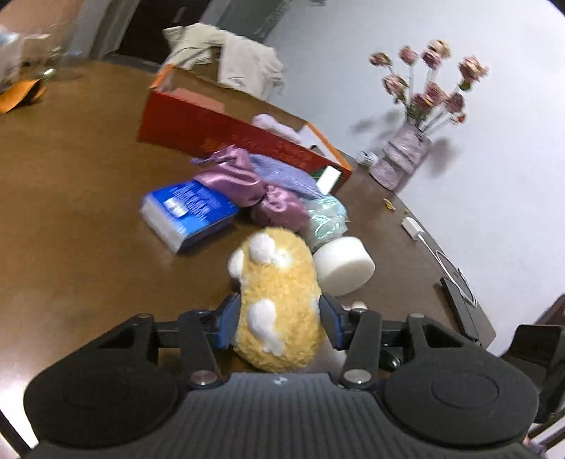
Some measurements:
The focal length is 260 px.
What's the camera's distance to the point at (128, 121)?
[A] 18 in
[B] 12 in
[C] 8 in
B
For this image, determine the depth of the white foam cylinder located at (344, 265).
[A] 5 in
[B] 9 in
B
Camera distance of the point at (186, 27)?
[A] 32 in
[B] 19 in
A
The yellow plush toy located at (279, 300) or the purple satin pouch located at (244, 184), which one's closer?
[A] the yellow plush toy
[B] the purple satin pouch
A
At what distance from the camera does the flower vase located at (403, 159) appear?
[A] 19 in
[B] 8 in
[C] 31 in
[D] 12 in
C
Checking: how far is the blue tissue pack located at (191, 212) from my camera right now?
[A] 5 in
[B] 8 in
B
The point at (327, 115) vs the open red box located at (226, 131), which is nearer the lens?
[A] the point at (327, 115)
[B] the open red box located at (226, 131)
B
